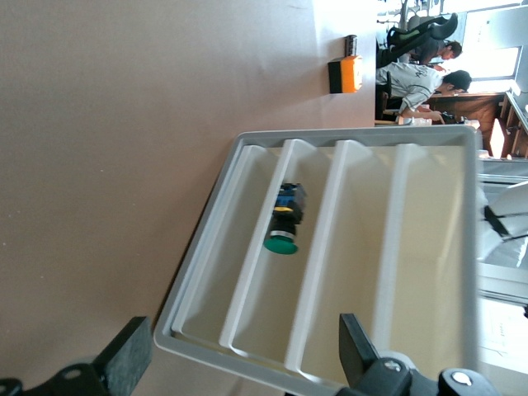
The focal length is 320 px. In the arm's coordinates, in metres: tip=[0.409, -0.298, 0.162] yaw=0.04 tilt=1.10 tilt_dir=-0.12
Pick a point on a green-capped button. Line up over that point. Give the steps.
Green-capped button: pixel (282, 242)
Where the gripper would land: (53, 263)
Offset right in the picture ~ 0.180 m
Offset up in the picture ~ -0.028 m (measured in the arm's xy plane; from this camera angle, the point appears above the landing spot)
Picture right, in the arm's axes = (cos(yaw), sin(yaw)) = (cos(0.04), sin(0.04)) = (0.999, 0.040)
Picture up, in the arm's axes = (-sin(yaw), cos(yaw)) = (-0.040, 0.999)
Move = offset right * picture right + offset up * picture up = 0.180 * (0.999, 0.040) + (-0.028) * (-0.040, 0.999) = (0.181, -0.021) m
Target = tip + move = (0.409, -0.298) + (0.181, -0.021) = (0.590, -0.319) m
Length of the move = sqrt(0.181**2 + (-0.021)**2) = 0.182 m
Lined up already (within 0.02 m)? 0.182 >= 0.02, so no
